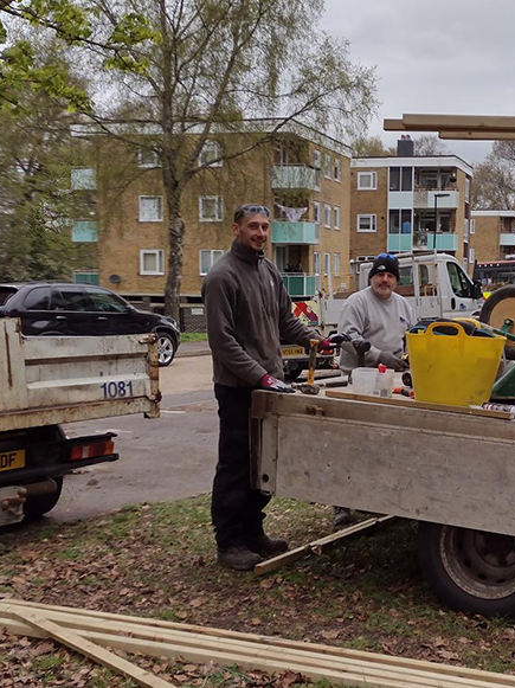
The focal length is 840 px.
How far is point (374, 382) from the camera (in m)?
4.420
